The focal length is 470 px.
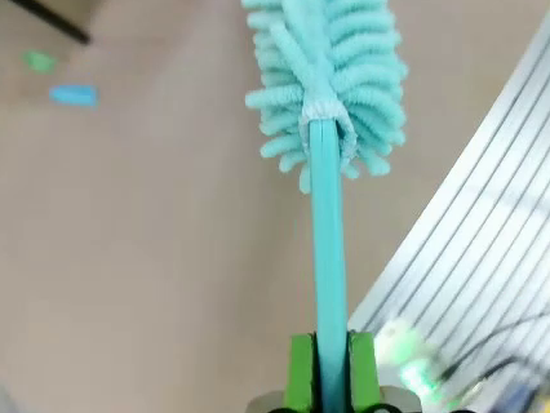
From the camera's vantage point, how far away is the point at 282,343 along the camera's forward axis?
49.2 cm

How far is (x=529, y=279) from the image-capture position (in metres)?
0.64

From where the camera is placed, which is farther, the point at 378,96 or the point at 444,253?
the point at 444,253

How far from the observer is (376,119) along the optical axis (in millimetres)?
159

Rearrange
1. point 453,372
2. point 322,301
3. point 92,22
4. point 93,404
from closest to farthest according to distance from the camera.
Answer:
point 322,301, point 92,22, point 93,404, point 453,372

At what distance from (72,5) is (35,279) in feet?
0.99

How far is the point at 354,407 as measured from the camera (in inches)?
4.27

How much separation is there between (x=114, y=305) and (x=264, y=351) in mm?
171

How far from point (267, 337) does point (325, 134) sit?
379 mm

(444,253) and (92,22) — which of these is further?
(444,253)

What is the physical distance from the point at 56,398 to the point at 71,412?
0.03 metres

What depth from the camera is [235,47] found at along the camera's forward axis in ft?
1.50

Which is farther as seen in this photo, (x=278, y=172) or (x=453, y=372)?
(x=453, y=372)

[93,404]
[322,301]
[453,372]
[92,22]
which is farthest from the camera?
[453,372]

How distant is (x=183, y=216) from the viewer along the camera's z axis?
0.47 m

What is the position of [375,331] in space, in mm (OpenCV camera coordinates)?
(140, 175, 634)

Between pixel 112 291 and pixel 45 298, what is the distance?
0.08 m

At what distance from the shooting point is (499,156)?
0.62 m

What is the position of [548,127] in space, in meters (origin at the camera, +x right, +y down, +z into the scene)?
(0.408, -0.124, 0.618)

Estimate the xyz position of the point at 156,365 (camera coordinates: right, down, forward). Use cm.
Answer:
(-13.3, 17.5, 49.0)

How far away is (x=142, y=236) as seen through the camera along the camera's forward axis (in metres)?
0.47

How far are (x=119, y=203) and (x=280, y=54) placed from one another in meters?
0.36

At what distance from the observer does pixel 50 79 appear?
1.492 feet
